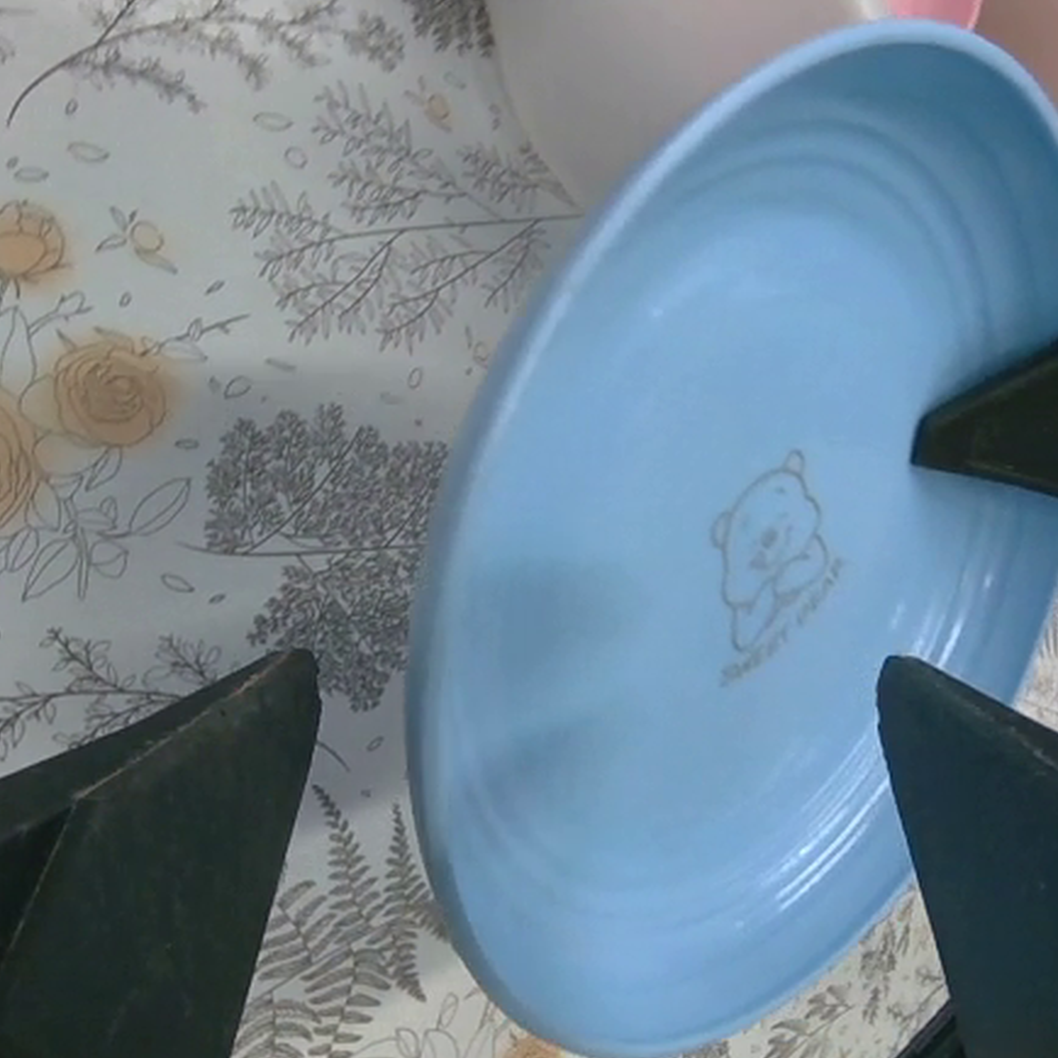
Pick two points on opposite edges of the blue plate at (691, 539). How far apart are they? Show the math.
Actual size: about 17.9 cm
Edges: (519, 1019), (986, 42)
Apparent size = sqrt((986 - 519)^2 + (1019 - 42)^2) = 1083 px
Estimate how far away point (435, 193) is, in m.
0.316
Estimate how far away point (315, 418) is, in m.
0.281
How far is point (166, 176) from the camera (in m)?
0.254
